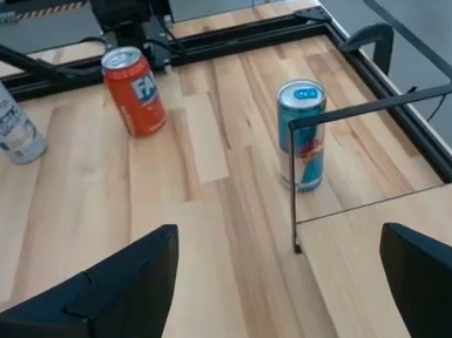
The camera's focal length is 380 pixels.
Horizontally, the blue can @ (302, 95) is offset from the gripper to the right.
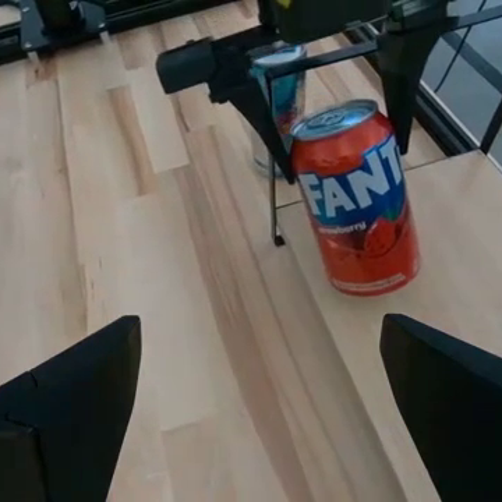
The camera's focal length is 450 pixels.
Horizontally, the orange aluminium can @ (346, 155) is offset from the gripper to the right.
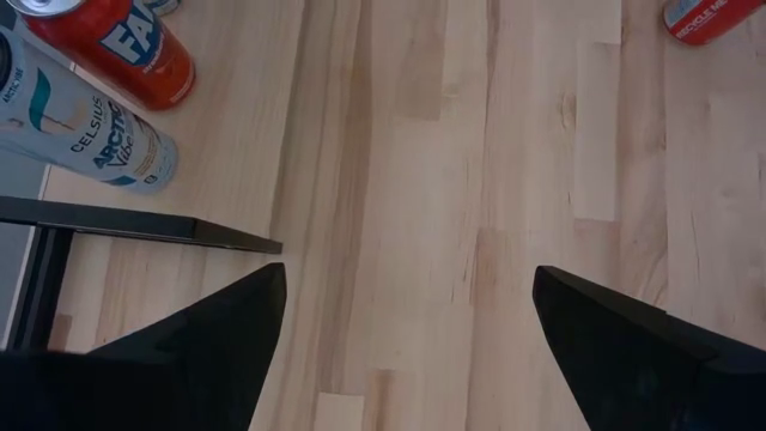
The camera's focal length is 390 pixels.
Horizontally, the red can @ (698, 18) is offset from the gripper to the right.
